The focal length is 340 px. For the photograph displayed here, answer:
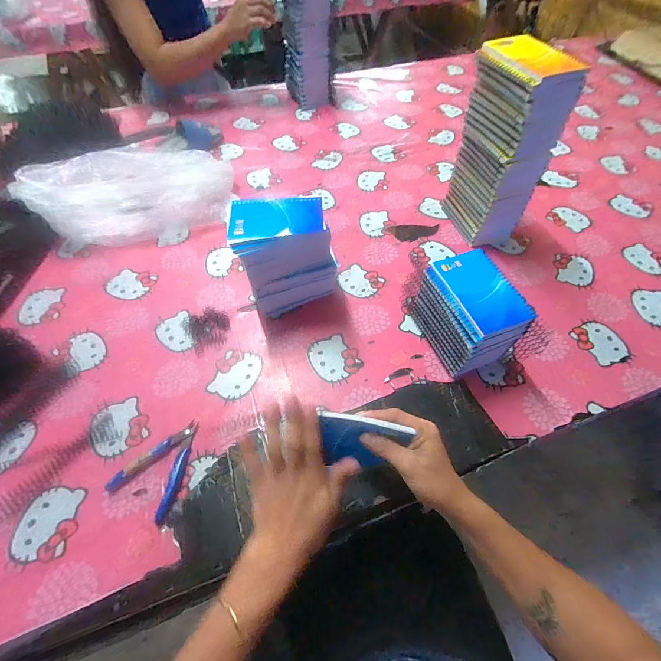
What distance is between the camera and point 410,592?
51.5cm

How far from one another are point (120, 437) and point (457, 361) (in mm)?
491

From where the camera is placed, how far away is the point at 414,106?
1041 mm

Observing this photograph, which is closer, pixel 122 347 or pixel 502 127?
pixel 502 127

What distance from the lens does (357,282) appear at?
62.6 cm

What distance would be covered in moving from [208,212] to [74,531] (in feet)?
1.866

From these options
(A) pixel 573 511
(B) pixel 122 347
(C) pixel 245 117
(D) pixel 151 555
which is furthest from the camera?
(A) pixel 573 511

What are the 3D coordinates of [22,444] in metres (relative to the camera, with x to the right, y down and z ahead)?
(-0.431, 0.160, 0.486)

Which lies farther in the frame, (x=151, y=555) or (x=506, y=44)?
(x=506, y=44)

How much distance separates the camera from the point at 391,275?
63.9 cm

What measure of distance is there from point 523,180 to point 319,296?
41.6 centimetres

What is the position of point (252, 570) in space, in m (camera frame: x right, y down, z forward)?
(-0.075, 0.234, 0.330)

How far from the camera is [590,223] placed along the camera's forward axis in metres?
0.710

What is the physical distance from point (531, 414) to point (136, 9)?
1259 millimetres

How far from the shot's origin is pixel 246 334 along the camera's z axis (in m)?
0.569

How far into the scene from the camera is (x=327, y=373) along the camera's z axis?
0.524 meters

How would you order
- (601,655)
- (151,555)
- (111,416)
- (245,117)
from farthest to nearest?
(245,117) > (111,416) > (151,555) > (601,655)

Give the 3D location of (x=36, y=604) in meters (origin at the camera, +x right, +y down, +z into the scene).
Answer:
(-0.323, 0.302, 0.381)

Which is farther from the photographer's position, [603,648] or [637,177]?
[637,177]

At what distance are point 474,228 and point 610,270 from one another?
0.885 feet

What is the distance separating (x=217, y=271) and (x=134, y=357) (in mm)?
212

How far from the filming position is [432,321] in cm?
51.3

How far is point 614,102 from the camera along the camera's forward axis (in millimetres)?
997
